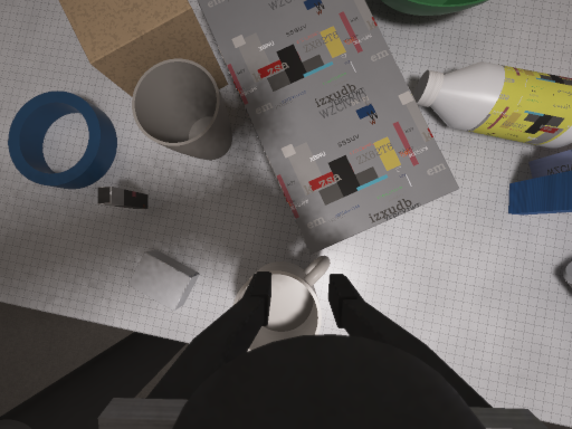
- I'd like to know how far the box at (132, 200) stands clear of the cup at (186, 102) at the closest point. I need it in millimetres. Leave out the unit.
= 59
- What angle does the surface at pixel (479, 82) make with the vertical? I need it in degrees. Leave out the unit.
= 60
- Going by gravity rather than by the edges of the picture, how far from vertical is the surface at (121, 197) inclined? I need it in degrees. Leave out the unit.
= 0
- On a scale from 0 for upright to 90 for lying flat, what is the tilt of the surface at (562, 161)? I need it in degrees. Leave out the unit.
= 0
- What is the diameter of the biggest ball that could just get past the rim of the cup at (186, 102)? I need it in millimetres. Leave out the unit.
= 66
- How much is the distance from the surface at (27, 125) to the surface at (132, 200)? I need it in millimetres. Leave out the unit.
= 149
